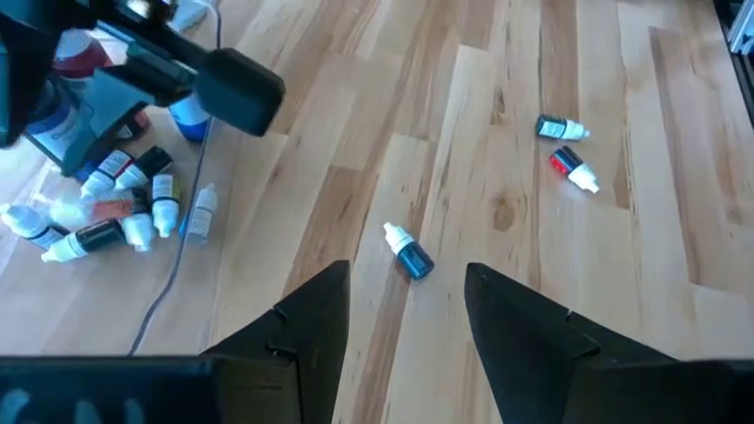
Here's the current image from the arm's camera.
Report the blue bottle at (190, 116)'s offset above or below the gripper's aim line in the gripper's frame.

up by 1.1 inches

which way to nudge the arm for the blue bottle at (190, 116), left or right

left

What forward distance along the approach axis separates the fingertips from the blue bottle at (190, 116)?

8.2 inches

